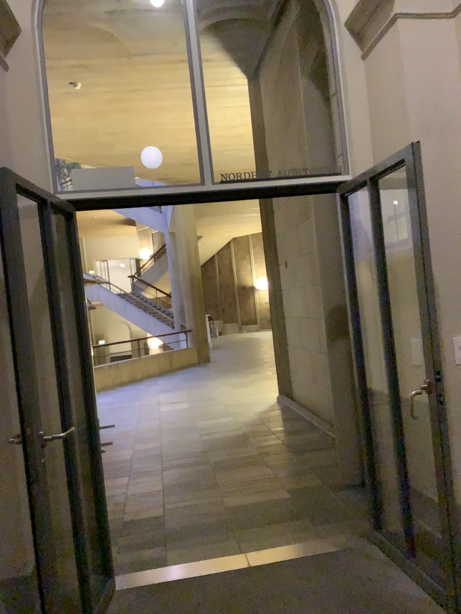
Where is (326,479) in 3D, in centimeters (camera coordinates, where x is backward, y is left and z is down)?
(-410, -78, 144)

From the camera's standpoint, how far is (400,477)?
298 centimetres

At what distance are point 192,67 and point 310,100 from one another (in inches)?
55.3

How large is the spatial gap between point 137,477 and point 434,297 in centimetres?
322

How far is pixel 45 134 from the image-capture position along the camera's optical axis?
2824mm

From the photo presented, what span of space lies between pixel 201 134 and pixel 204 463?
302 centimetres

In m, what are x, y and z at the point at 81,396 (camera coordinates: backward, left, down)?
(-2.75, 0.80, 0.51)

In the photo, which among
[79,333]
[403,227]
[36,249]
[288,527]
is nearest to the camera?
[36,249]

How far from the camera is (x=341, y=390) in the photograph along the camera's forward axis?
13.3 ft

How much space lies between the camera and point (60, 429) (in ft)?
8.41

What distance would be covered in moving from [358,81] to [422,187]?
3.01 ft

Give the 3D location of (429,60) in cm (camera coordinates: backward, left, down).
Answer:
(-270, -106, -127)

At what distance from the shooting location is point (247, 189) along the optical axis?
121 inches

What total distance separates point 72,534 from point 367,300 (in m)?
1.94

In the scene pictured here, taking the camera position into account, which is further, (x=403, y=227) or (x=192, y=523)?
(x=192, y=523)

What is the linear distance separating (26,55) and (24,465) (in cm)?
216

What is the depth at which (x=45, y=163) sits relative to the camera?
9.13ft

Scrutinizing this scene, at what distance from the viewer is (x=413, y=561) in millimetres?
2633

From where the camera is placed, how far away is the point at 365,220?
2951 mm

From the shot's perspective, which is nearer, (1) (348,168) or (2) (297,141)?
(1) (348,168)

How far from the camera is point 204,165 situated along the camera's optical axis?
3047 mm

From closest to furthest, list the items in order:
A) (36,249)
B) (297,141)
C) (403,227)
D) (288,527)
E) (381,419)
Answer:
(36,249)
(403,227)
(381,419)
(288,527)
(297,141)
